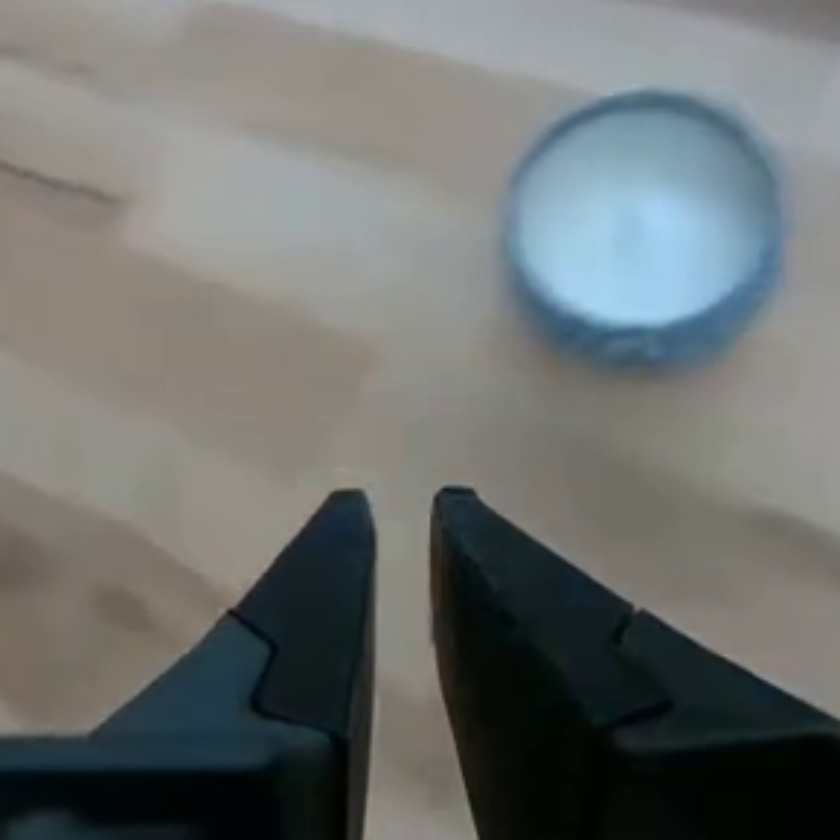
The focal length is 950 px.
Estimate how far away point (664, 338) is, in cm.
20.6
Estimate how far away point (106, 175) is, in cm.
30.3
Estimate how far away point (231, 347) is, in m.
0.271
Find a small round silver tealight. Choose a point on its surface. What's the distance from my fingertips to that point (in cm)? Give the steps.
Where the fingertips would meet: at (420, 544), depth ~ 10.9 cm
Small round silver tealight: at (643, 231), depth ~ 21.2 cm
Forward = object depth - fingertip depth = 21.2 - 10.9 = 10.3 cm
Right of the fingertips ~ 6.0 cm
Down from the fingertips ~ -5.3 cm
Straight-line distance = sqrt(forward**2 + right**2 + down**2) = sqrt(10.3**2 + 6.0**2 + (-5.3)**2) = 13.0 cm
